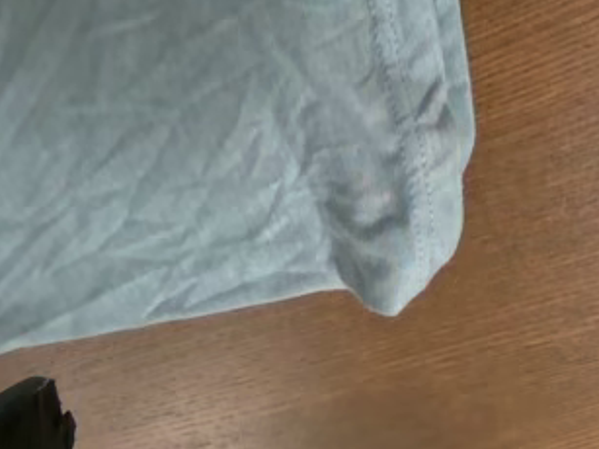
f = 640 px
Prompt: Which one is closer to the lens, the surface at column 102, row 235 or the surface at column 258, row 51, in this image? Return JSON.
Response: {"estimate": "surface at column 258, row 51"}

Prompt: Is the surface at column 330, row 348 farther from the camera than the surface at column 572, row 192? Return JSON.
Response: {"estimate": true}

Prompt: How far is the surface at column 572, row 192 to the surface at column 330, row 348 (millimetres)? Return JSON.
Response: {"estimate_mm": 112}

